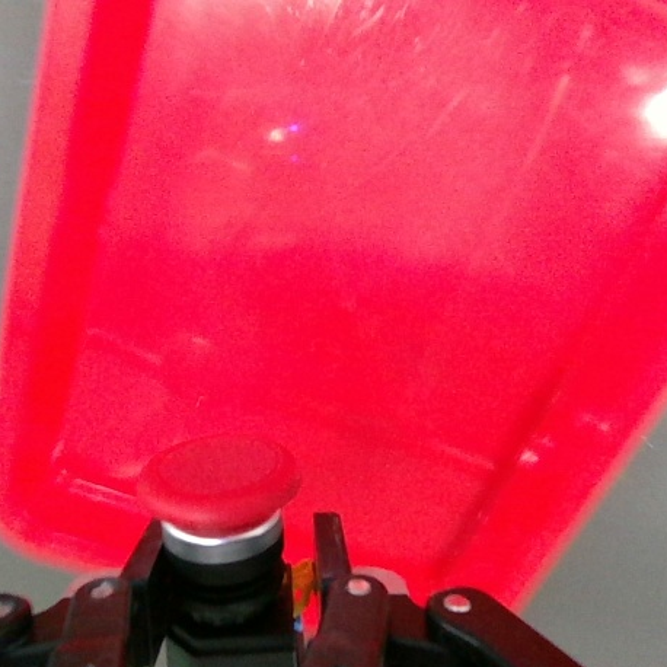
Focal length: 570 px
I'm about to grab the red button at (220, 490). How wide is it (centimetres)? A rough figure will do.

4 cm

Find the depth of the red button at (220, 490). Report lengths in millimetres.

122 mm

